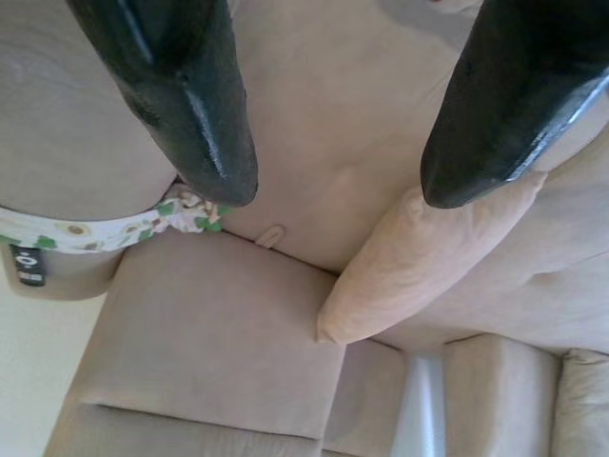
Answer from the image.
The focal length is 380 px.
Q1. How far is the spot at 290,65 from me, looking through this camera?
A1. roughly 50.3 cm

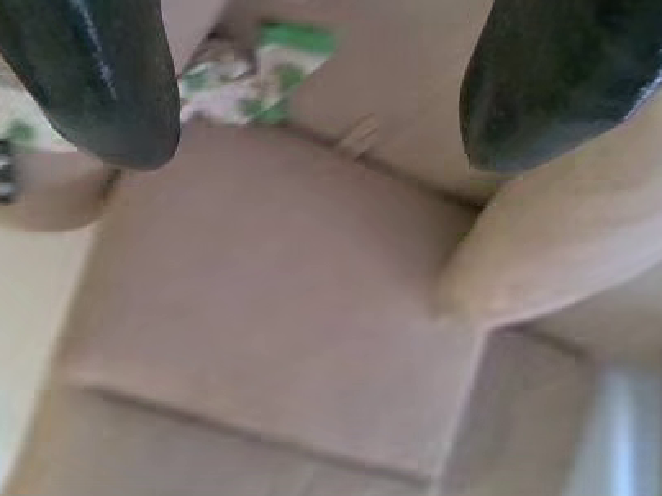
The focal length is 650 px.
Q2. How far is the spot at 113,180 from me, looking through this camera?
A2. roughly 83.8 cm

